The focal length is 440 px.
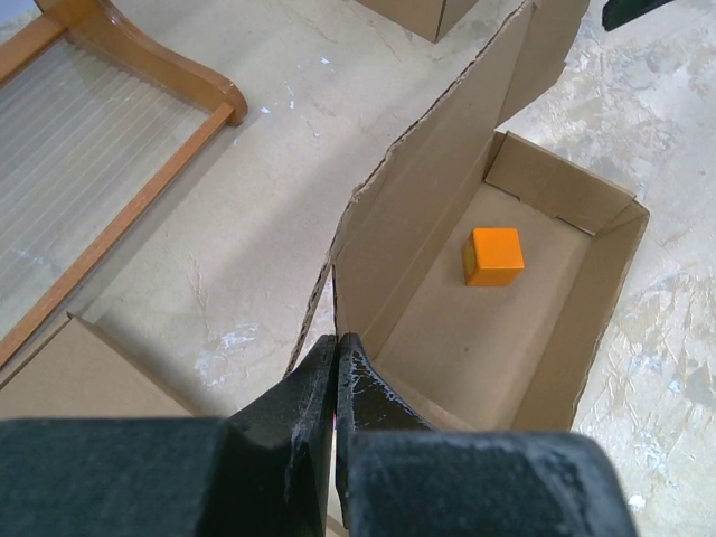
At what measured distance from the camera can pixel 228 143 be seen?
33.1cm

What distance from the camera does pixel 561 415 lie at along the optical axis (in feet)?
0.746

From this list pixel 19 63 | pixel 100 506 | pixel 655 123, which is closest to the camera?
pixel 100 506

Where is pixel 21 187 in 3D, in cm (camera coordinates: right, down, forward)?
(-24.6, -6.1, 30.9)

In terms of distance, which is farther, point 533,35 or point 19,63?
point 19,63

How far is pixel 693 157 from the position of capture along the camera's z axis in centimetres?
34.3

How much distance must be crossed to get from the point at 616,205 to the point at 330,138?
0.679 feet

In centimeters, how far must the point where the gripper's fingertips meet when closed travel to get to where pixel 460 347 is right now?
14.9

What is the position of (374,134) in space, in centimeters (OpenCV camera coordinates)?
(0.8, -10.7, 33.9)

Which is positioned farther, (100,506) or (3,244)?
(3,244)

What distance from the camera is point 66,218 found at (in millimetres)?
301

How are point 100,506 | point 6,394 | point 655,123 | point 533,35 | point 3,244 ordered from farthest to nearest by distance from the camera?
point 655,123 → point 3,244 → point 6,394 → point 533,35 → point 100,506

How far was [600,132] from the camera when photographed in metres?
0.349

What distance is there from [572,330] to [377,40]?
0.944 ft

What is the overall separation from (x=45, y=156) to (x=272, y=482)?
1.215 ft

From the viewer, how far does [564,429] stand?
0.726 feet

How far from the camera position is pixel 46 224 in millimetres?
299

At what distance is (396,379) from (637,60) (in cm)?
35.5

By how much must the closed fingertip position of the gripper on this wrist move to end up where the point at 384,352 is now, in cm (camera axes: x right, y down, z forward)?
(2.1, 2.6, 12.6)

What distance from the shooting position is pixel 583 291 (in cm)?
28.1

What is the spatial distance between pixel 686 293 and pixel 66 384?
0.391 m

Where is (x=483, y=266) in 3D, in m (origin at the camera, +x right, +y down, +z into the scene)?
(0.073, -0.003, 0.266)

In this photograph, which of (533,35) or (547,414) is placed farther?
(547,414)

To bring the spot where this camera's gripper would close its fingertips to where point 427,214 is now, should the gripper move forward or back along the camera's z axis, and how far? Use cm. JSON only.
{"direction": "forward", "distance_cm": 5.6}

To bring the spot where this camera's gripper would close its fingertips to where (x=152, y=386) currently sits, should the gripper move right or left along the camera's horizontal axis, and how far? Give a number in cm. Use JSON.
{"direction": "left", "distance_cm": 10.5}

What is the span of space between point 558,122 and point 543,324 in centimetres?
17.4

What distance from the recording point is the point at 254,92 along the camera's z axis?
35.1cm
